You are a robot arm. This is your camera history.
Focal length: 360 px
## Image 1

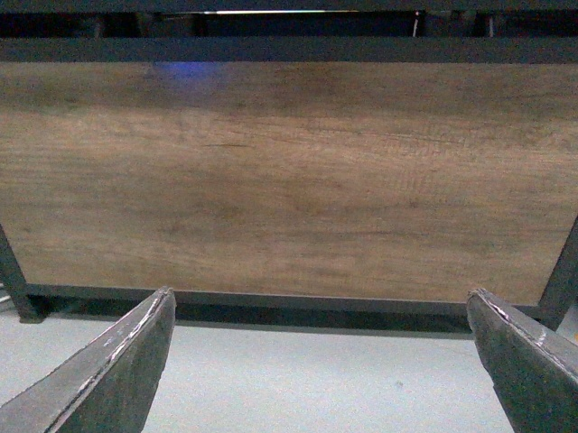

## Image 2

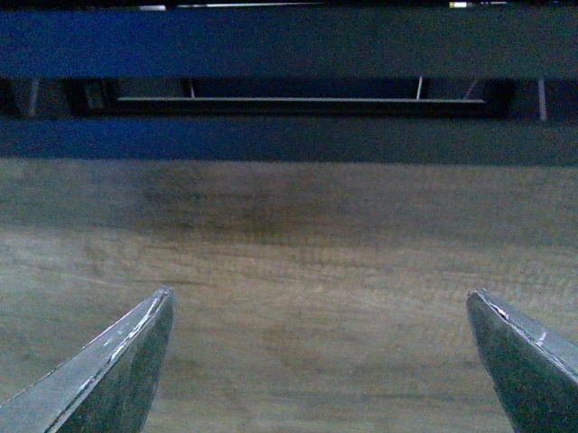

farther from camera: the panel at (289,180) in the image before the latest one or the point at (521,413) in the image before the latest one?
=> panel at (289,180) in the image before the latest one
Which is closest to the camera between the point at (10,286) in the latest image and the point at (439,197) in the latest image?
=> point at (439,197) in the latest image
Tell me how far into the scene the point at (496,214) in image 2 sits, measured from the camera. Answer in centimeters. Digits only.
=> 21.2
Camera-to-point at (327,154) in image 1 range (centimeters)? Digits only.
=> 51.7
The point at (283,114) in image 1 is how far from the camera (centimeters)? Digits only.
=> 49.1
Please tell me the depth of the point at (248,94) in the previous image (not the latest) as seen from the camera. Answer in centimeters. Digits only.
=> 48.1
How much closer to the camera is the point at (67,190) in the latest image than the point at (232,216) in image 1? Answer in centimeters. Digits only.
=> 35.8
